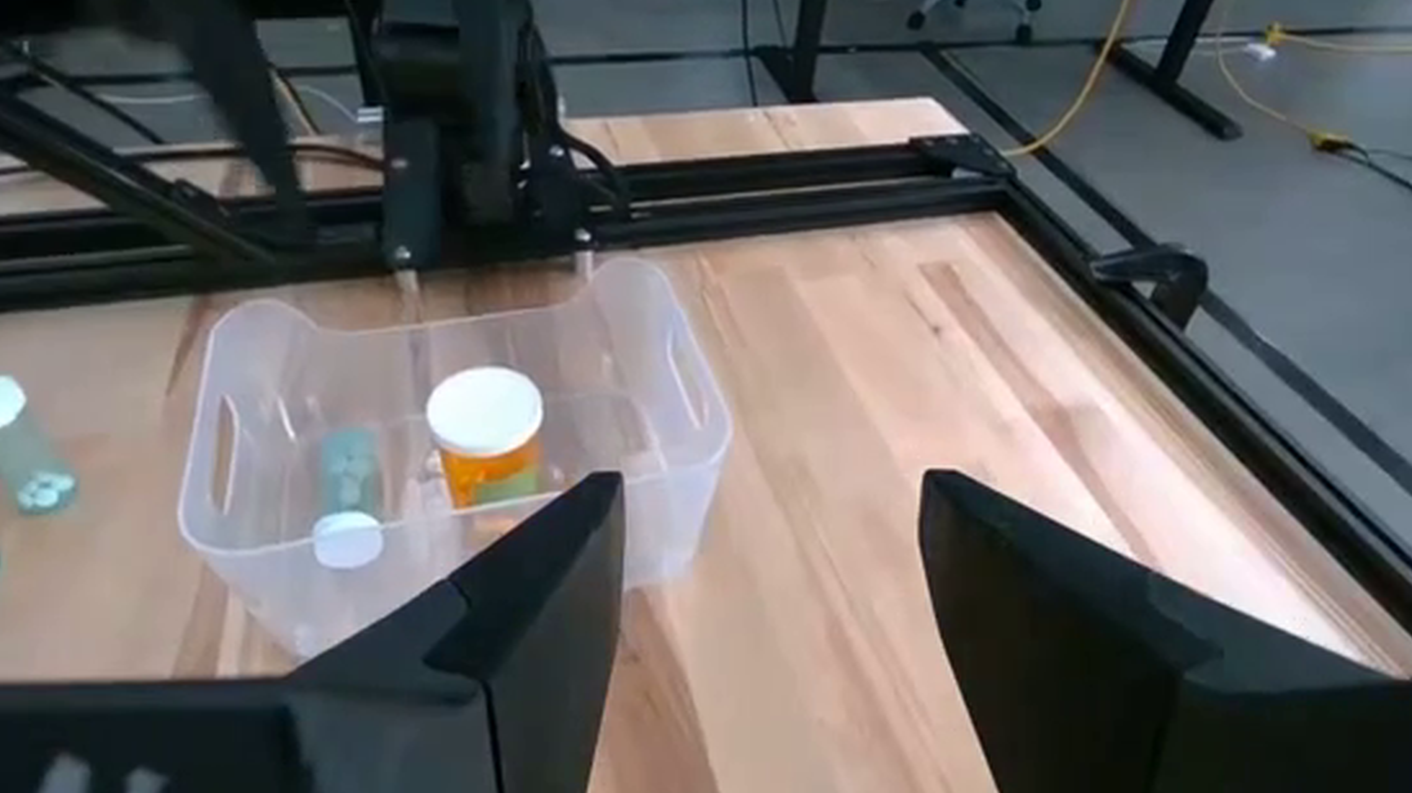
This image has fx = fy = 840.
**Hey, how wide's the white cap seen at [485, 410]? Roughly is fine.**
0.04 m

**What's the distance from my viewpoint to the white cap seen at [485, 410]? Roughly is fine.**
0.33 m

